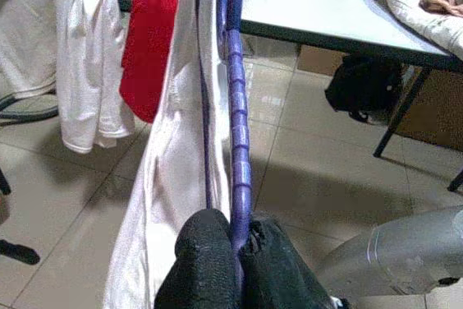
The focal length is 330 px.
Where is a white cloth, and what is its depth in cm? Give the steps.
Position in the image: (95, 115)
Edge pixels: (57, 78), (121, 71)
Span in pixels = sqrt((121 - 57)^2 + (78 - 71)^2) = 64 px
Actual span: about 11.8 cm
Distance from the camera = focal length * actual span / span in pixels = 330 * 11.8 / 64 = 60.8 cm
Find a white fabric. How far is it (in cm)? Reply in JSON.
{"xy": [168, 193], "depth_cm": 16.6}
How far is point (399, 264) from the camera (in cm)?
42.4
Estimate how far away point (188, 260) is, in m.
0.066
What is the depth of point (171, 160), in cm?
17.0
